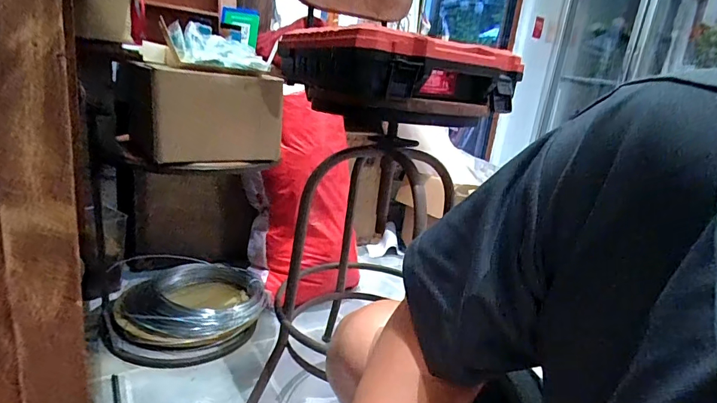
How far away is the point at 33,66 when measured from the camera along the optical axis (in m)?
0.21

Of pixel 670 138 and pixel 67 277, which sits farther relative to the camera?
pixel 67 277

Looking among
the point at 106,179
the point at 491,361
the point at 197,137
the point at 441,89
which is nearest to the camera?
the point at 491,361

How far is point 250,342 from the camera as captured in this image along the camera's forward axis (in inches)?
46.30

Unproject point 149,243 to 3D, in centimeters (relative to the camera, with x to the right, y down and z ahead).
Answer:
(-72.6, 14.4, 149.2)

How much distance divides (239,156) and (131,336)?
535 millimetres

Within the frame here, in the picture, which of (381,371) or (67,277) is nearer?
(67,277)

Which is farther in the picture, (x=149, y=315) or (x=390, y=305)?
(x=149, y=315)

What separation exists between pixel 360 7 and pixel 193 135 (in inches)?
19.81

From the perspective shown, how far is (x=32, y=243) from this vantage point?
0.758 ft

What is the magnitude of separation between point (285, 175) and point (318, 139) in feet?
0.54

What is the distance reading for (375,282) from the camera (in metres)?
1.66

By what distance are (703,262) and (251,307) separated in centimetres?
118.7

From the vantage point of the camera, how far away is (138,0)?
4.060ft

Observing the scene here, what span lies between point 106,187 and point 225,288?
19.38 inches

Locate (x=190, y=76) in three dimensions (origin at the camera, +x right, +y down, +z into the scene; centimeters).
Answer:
(-35.6, -26.5, 91.2)

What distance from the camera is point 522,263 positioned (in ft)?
0.89

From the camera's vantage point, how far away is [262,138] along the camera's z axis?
1.07m

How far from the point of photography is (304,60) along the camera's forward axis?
2.388 feet

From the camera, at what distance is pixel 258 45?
1583 millimetres

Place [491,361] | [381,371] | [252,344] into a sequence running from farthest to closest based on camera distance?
[252,344]
[381,371]
[491,361]

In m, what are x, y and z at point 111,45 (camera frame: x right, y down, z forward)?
(-0.704, -0.445, 1.225)

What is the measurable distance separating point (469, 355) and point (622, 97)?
8.10 inches
